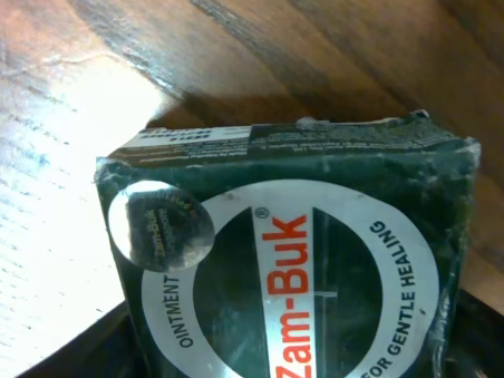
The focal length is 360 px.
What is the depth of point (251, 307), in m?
0.067
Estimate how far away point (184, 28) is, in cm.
7.1
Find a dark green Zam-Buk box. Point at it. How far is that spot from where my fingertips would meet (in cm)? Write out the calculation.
Where the fingertips would meet: at (279, 309), depth: about 9.5 cm
Dark green Zam-Buk box: at (317, 296), depth: about 6.6 cm
Ahead = object depth - fingertip depth = 6.6 - 9.5 = -2.9 cm
Right of the fingertips: about 0.7 cm
Down from the fingertips: about -1.3 cm
Distance = sqrt(ahead^2 + right^2 + down^2) = sqrt((-2.9)^2 + 0.7^2 + (-1.3)^2) = 3.3 cm
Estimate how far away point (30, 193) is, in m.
0.084
